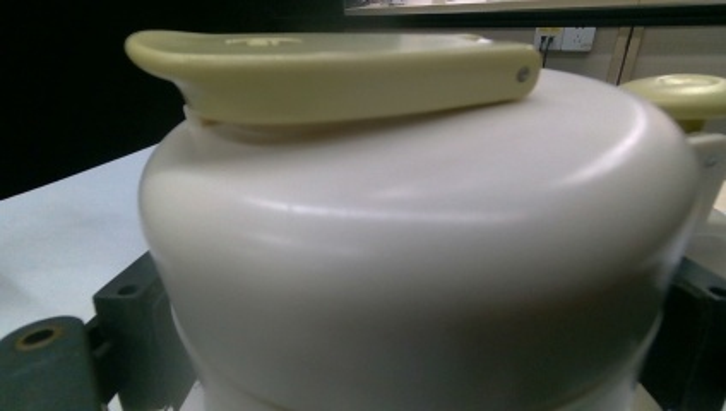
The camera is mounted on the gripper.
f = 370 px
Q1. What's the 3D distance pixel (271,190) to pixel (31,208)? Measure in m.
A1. 0.455 m.

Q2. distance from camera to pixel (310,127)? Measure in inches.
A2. 2.5 in.

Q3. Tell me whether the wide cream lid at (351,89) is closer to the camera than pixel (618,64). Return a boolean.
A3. True

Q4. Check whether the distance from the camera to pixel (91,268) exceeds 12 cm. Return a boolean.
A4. True

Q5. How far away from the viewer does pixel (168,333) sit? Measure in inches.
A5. 2.7 in.

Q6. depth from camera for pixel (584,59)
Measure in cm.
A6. 120.1 cm.

